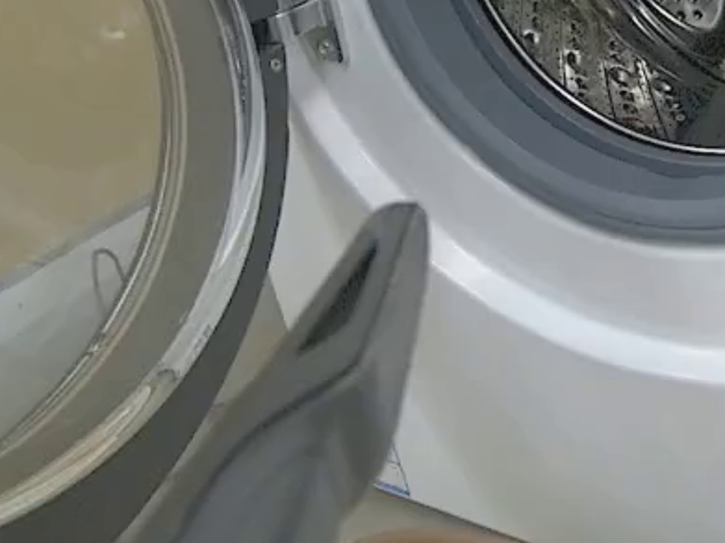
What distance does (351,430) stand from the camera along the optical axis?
0.090 meters

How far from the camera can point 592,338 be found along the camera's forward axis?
540mm

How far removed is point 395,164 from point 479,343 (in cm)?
12.7

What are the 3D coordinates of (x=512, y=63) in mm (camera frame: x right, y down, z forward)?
(92, -130, 560)

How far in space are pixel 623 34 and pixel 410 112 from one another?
1.073 ft

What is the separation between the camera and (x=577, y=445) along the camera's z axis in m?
0.592

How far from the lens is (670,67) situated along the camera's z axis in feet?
2.574

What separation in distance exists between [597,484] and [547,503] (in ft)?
0.187

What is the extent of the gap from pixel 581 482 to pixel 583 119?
0.244 m

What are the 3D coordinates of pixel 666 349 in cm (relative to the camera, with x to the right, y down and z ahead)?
(17.4, 4.7, 51.2)

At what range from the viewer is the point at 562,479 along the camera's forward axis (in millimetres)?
620

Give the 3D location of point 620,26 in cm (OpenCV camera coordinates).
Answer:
(22.7, -22.0, 78.3)

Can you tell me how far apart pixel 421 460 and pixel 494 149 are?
11.25 inches

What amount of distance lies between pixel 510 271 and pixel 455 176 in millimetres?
69

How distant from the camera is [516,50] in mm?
571

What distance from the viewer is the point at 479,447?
0.660 meters

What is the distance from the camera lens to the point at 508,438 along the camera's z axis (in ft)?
2.080

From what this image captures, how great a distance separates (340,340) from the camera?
0.093 metres
